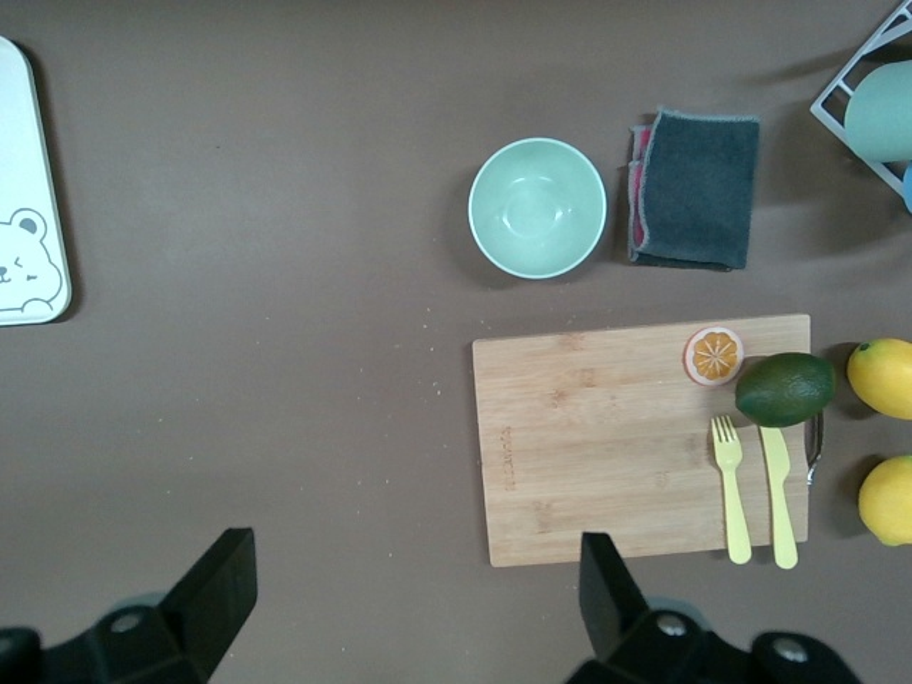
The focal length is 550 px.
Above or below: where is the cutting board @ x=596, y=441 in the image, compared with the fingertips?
Above.
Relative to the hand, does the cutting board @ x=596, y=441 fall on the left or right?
Right.
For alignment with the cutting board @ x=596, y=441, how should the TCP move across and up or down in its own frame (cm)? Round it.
15 cm right and 8 cm down.
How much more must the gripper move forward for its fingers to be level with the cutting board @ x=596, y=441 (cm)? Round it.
37 cm.
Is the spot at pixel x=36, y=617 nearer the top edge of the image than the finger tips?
No.
